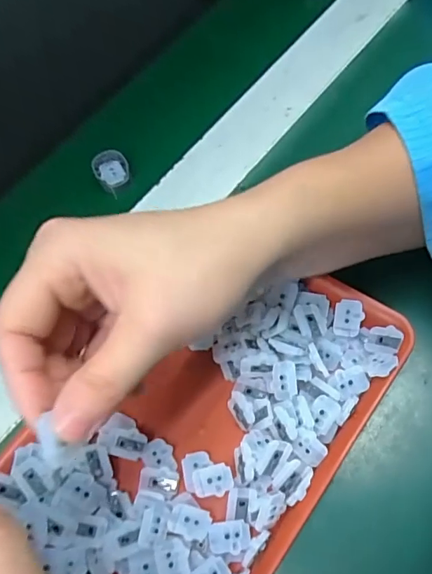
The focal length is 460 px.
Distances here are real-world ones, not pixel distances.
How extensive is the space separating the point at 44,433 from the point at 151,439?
0.098m

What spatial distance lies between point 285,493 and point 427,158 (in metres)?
0.181

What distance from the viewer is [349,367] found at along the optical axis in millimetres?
256

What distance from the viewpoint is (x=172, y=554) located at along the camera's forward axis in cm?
21.3

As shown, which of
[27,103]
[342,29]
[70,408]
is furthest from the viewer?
[27,103]

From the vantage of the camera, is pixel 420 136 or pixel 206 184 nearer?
pixel 420 136

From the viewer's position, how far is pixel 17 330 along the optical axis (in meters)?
0.176

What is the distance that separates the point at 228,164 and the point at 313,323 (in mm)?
159

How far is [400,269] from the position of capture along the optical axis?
0.284 metres

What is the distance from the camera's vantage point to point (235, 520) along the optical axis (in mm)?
224

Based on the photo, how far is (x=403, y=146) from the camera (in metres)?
0.234

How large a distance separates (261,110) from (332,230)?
20.4 cm

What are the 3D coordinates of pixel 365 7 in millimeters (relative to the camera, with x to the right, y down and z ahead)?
(129, -224, 433)

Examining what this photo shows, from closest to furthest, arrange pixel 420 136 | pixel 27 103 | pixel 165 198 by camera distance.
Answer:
pixel 420 136
pixel 165 198
pixel 27 103

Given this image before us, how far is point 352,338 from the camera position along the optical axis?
0.884 feet

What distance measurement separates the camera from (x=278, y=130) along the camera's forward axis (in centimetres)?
38.3

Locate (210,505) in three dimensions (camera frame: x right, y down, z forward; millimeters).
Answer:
(-4, 121, 235)

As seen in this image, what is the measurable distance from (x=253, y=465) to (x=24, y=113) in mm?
869

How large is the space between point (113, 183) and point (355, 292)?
20.9 centimetres

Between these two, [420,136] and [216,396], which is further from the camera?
[216,396]

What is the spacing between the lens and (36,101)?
0.900 meters

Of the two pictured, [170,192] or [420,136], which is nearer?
[420,136]

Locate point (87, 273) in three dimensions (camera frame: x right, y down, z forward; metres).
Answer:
(-0.046, -0.002, 0.179)
